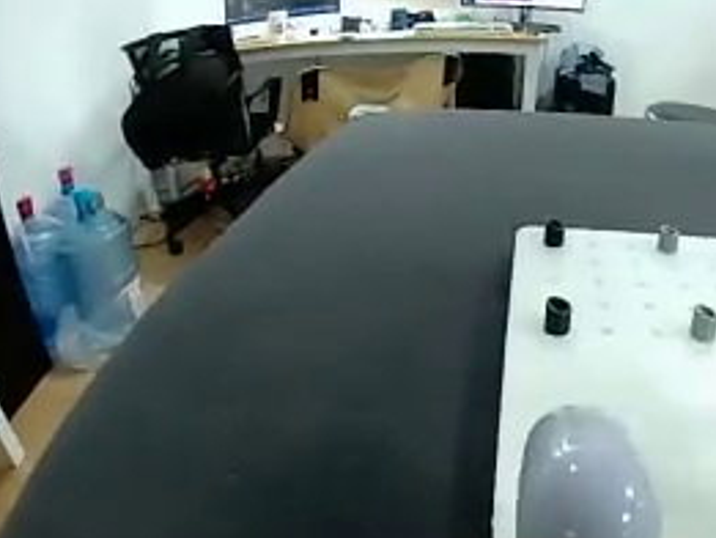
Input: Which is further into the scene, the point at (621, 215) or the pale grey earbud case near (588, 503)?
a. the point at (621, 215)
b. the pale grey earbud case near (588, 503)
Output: a. the point at (621, 215)
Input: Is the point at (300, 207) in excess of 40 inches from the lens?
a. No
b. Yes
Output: a. No
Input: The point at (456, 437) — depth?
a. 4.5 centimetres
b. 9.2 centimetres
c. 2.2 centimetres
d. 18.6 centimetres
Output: d. 18.6 centimetres
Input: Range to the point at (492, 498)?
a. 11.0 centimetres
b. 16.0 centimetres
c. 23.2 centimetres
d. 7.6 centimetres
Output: b. 16.0 centimetres
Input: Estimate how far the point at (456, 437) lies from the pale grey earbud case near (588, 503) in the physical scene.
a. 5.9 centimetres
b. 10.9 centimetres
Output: b. 10.9 centimetres
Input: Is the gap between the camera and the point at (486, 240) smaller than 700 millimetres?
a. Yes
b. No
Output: a. Yes
